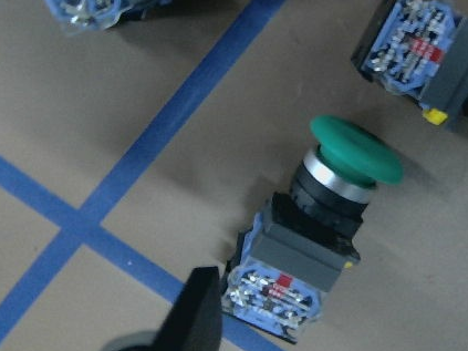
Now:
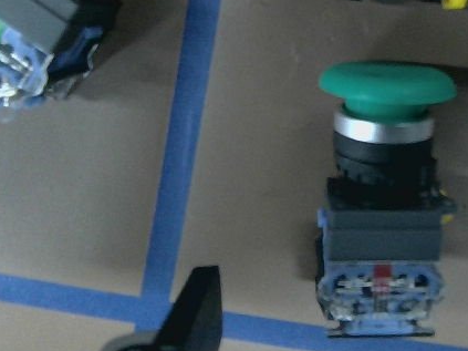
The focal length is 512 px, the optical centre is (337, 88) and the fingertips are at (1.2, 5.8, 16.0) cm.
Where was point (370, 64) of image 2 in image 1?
[350, 127]
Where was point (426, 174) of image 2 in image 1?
[352, 228]
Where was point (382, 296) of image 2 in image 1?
[274, 299]
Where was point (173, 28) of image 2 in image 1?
[220, 23]
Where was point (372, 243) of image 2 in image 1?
[287, 257]
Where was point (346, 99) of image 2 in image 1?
[323, 146]
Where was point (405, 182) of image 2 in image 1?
[334, 226]
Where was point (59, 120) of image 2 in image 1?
[92, 43]
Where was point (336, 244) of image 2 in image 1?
[262, 246]
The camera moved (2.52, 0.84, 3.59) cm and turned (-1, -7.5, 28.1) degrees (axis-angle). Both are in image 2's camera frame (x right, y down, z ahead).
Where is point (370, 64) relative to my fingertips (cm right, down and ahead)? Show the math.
In image 1: (350, 127)
Lens distortion: small
Without the rotation = (350, 127) rotated by (1, 7.5, -28.1) degrees = (430, 92)
Parallax in x = 430 - 370 = 60 px
Pixels from centre = 430 - 337 = 93 px
Depth = (focal length · move right - pixels from centre · move ahead) / parallax = (512 · 2.52 - 93 · 3.59) / 60 = (1290.24 - 333.87) / 60 = 956.37 / 60 = 15.9 cm
Right of the camera = (x - centre x) · depth / focal length = (370 - 337) · 15.9 / 512 = 1.0 cm
Down from the camera = (y - centre y) · depth / focal length = (64 - 88) · 15.9 / 512 = -0.7 cm
Offset = (right, down, depth) - fingertips = (1.0, -0.7, 15.9) - (1.2, 5.8, 16.0) = (-0.2, -6.5, -0.1) cm
Between the fingers? no
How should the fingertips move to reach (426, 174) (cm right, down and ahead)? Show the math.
In image 1: (352, 228)
Lens distortion: small
Without the rotation = (352, 228) rotated by (1, 7.5, -28.1) degrees = (480, 181)
Parallax in x = 480 - 426 = 54 px
Pixels from centre = 480 - 337 = 143 px
Depth = (focal length · move right - pixels from centre · move ahead) / parallax = (512 · 2.52 - 143 · 3.59) / 54 = (1290.24 - 513.37) / 54 = 776.87 / 54 = 14.4 cm
Right of the camera = (x - centre x) · depth / focal length = (426 - 337) · 14.4 / 512 = 2.5 cm
Down from the camera = (y - centre y) · depth / focal length = (174 - 88) · 14.4 / 512 = 2.4 cm
Offset = (right, down, depth) - fingertips = (2.5, 2.4, 14.4) - (1.2, 5.8, 16.0) = (1.3, -3.4, -1.6) cm
Between the fingers? no
